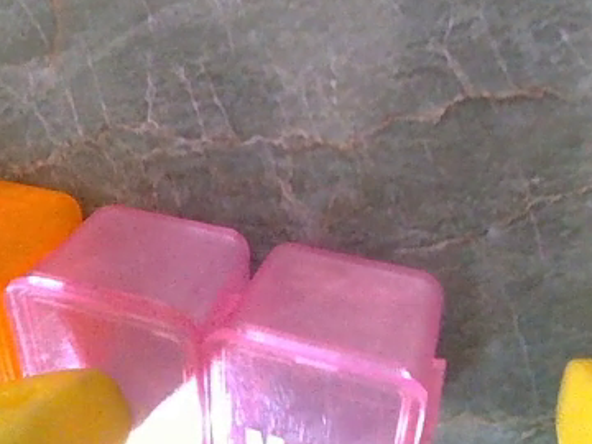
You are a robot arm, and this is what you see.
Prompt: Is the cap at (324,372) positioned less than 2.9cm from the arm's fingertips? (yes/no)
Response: yes

